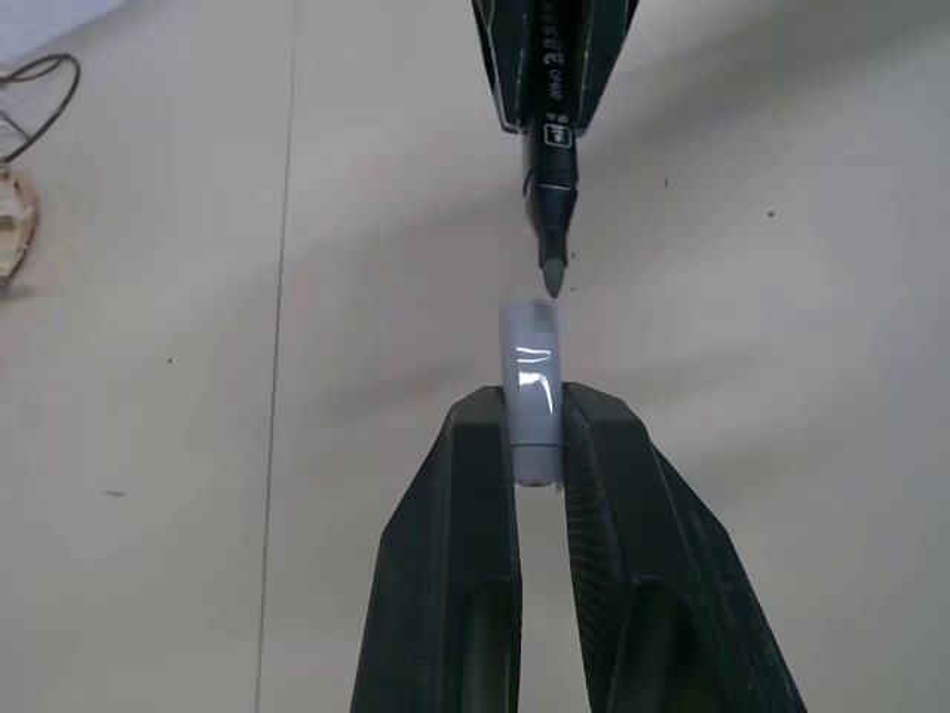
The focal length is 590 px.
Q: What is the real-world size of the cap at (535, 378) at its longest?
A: 31 mm
